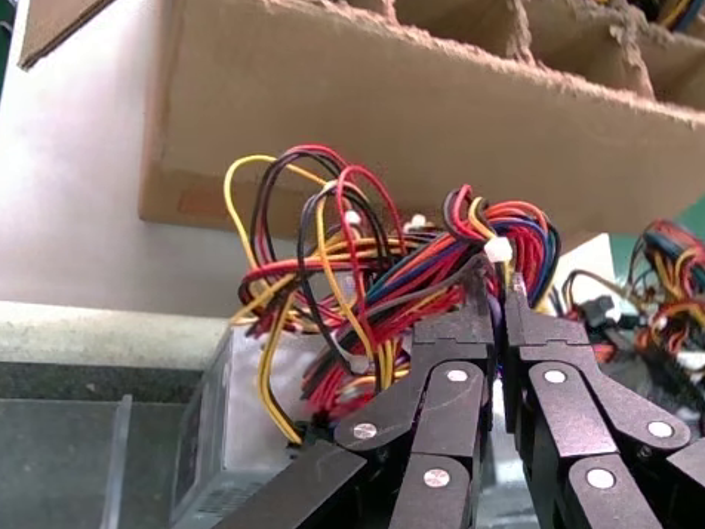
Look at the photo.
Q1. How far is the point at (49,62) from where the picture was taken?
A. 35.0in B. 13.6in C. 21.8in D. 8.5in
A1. C.

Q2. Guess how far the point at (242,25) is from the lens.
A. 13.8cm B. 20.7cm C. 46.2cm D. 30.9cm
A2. D.

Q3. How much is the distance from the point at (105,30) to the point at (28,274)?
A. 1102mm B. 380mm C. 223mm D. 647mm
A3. C.

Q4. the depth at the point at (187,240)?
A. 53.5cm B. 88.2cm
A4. A.

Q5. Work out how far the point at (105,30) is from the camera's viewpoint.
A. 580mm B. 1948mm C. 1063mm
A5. A.

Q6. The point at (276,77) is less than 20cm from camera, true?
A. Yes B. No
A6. B.

